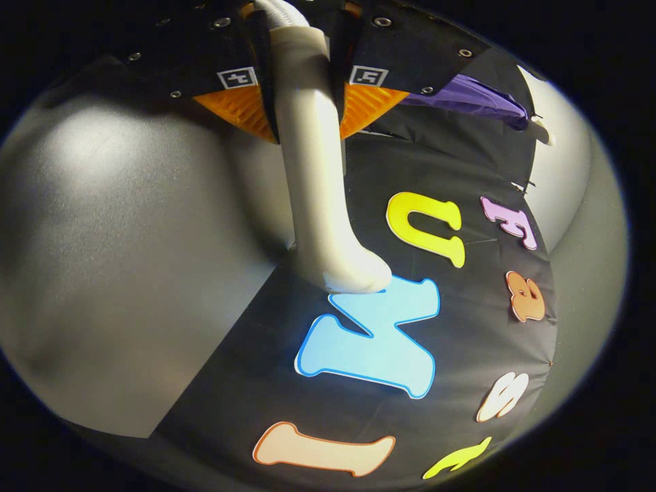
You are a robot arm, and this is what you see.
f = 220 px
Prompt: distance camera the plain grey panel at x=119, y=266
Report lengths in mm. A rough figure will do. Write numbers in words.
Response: seventy-two millimetres

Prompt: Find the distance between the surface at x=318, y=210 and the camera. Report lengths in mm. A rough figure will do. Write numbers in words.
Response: one hundred twenty-three millimetres

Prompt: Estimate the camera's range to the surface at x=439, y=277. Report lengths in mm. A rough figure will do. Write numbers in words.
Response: five hundred seventy millimetres

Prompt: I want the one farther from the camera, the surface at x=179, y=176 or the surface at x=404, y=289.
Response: the surface at x=404, y=289

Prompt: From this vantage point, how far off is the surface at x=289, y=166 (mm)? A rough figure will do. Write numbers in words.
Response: one hundred twelve millimetres

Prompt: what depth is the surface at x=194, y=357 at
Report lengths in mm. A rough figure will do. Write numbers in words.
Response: one hundred thirty-seven millimetres

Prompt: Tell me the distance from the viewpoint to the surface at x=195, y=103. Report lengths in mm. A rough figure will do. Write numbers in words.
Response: eighty-five millimetres

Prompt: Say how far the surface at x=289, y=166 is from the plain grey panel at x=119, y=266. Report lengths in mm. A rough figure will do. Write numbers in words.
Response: one hundred eight millimetres

